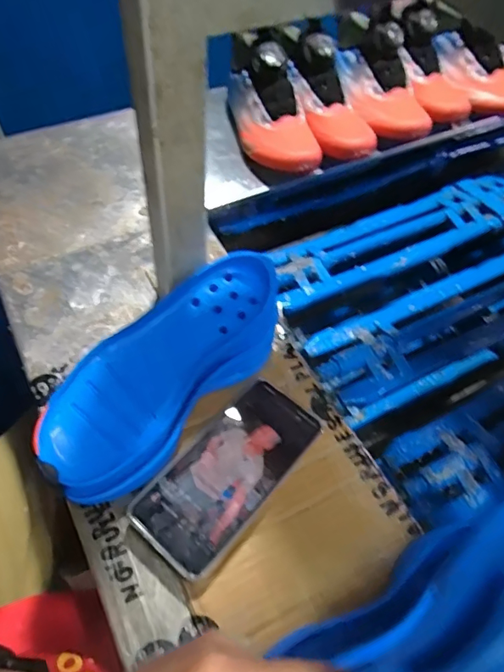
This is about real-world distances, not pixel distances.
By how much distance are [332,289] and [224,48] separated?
0.372m

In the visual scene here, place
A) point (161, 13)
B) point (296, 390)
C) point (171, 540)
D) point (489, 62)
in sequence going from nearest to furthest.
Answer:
point (161, 13) < point (171, 540) < point (296, 390) < point (489, 62)

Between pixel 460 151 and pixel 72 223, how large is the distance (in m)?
0.583

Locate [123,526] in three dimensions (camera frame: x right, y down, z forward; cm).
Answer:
(-10.0, 14.9, 38.0)

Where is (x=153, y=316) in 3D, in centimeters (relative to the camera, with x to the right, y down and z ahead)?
(-8.3, -1.7, 40.8)

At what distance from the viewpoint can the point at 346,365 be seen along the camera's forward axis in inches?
20.44

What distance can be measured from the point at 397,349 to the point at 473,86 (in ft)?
1.431

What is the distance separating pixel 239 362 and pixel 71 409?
143mm

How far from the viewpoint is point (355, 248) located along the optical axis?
643 millimetres

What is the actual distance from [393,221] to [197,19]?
0.455m

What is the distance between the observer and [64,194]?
58.7cm

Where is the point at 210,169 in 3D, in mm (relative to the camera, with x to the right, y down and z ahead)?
(-53, -214, 627)

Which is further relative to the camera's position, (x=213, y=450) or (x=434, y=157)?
(x=434, y=157)

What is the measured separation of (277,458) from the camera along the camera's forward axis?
401mm

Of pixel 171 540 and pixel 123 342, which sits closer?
pixel 171 540

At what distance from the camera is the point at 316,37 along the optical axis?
604mm

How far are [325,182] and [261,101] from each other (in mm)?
140

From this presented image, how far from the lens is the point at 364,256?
642 millimetres

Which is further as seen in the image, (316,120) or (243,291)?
(316,120)

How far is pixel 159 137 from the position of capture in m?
0.330

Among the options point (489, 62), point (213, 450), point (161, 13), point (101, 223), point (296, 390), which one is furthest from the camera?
point (489, 62)

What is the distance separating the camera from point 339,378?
20.21 inches

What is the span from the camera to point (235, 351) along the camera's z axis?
1.376ft
